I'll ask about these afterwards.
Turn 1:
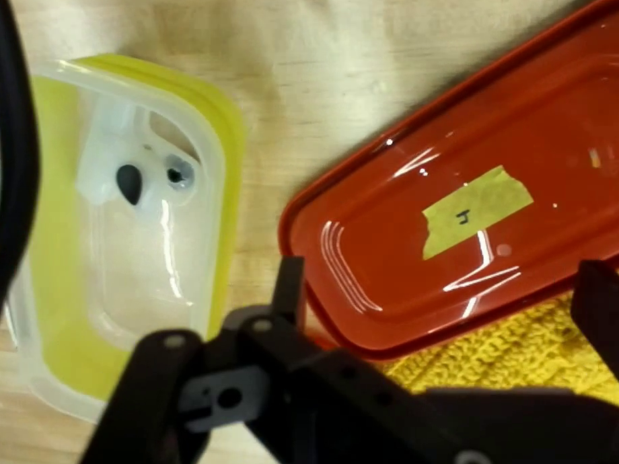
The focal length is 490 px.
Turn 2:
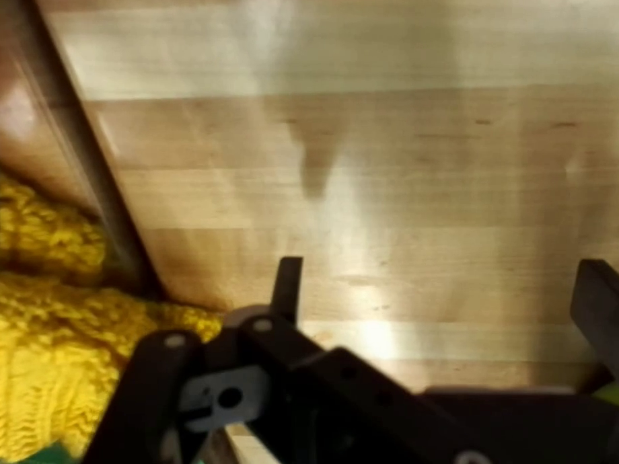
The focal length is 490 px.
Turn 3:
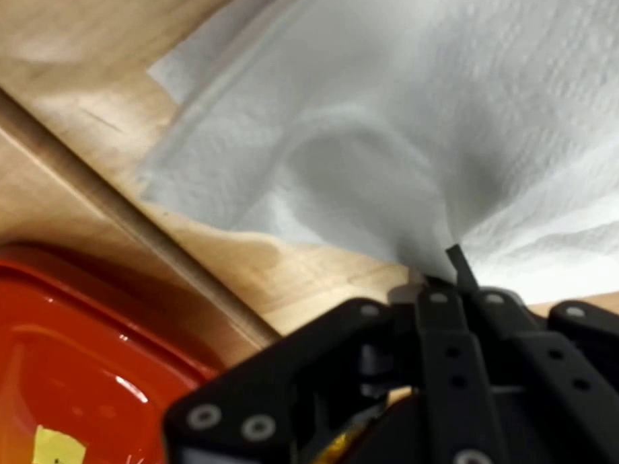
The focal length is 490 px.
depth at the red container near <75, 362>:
196 mm.
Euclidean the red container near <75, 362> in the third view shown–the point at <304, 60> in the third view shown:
145 mm.
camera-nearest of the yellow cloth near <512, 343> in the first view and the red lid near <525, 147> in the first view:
The red lid.
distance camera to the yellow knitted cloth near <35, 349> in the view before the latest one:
165 mm.
